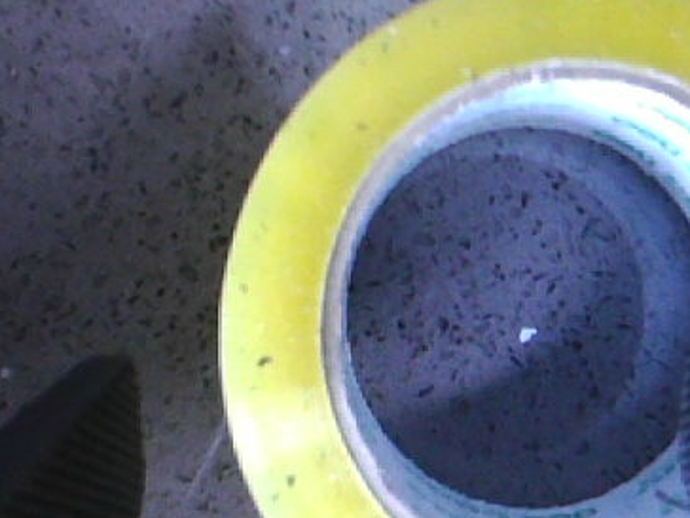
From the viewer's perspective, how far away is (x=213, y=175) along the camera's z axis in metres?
0.199

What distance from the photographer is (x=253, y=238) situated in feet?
0.477

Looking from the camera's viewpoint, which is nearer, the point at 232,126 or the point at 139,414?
the point at 139,414

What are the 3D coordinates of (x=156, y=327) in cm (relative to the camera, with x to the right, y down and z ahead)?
(-3.8, 1.4, 19.9)

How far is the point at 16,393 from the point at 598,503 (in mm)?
118

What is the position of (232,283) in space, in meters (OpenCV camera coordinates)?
(-0.017, 0.004, 0.145)

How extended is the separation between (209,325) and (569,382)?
7.5 centimetres

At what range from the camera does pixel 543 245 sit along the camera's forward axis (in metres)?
0.195

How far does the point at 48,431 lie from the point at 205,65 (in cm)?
12.2

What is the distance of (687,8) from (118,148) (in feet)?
0.390

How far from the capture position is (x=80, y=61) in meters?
0.201

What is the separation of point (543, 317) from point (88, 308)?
0.094 meters

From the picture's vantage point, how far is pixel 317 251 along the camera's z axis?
0.474ft

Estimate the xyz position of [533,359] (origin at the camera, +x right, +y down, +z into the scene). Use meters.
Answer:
(0.039, 0.021, 0.193)

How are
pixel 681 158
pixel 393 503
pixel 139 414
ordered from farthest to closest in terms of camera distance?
1. pixel 681 158
2. pixel 393 503
3. pixel 139 414

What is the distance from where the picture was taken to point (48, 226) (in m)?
0.201

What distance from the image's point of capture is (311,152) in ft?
0.478

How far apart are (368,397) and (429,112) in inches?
2.85

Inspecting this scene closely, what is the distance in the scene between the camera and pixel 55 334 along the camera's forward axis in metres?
0.200

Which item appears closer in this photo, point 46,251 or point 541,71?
point 541,71

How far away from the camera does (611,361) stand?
19.2 centimetres

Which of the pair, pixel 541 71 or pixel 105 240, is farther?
pixel 105 240

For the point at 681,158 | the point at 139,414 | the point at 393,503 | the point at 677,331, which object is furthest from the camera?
the point at 677,331
